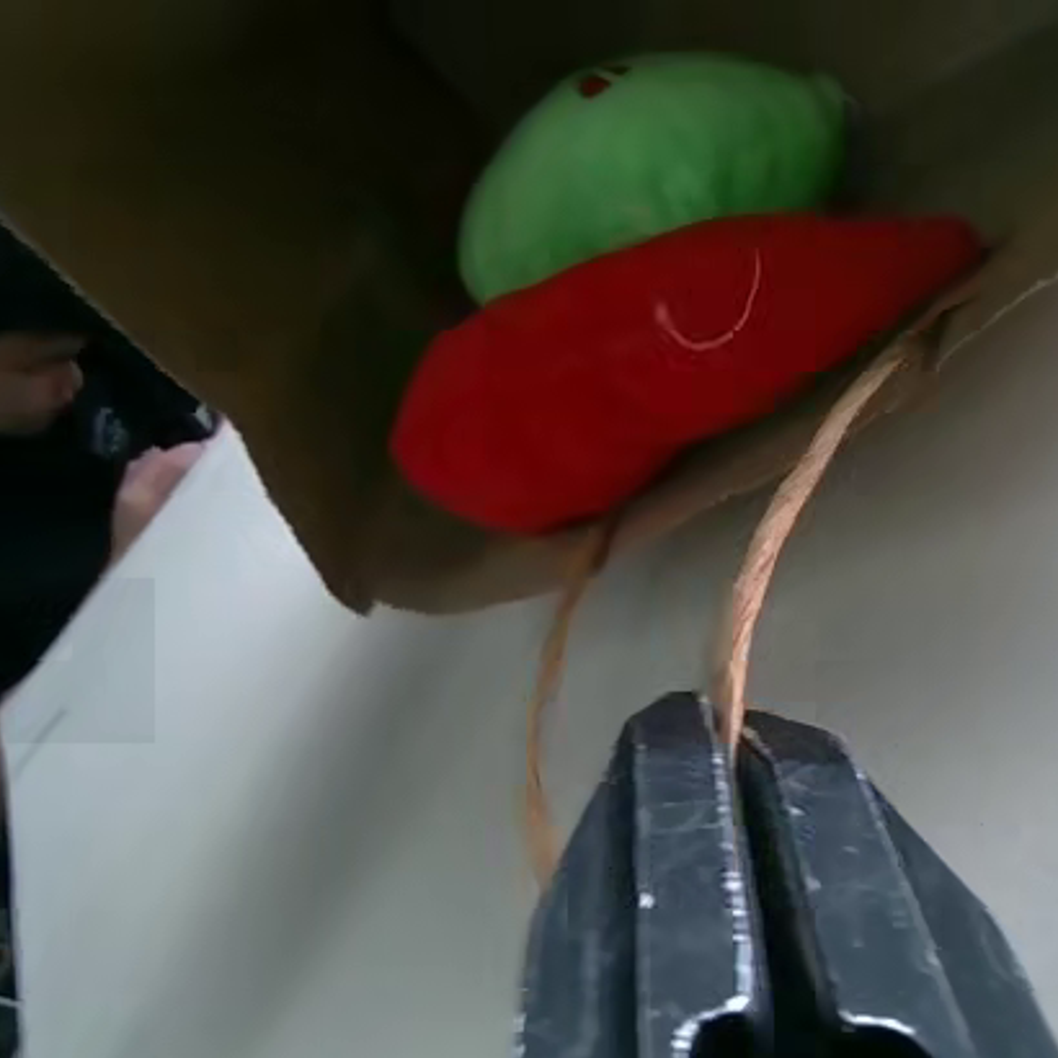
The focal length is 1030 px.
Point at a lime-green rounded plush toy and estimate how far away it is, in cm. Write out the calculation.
Location: (641, 148)
Opposite edges: (469, 204), (841, 98)
Size in pixels = √((841 − 469)² + (204 − 98)²) = 387 px
Actual size ≈ 7.3 cm
Distance from the camera = focal length × actual size / size in pixels = 1030 × 7.3 / 387 = 19.4 cm
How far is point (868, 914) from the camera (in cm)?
6.2
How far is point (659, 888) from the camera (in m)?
0.063
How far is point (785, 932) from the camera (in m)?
0.063
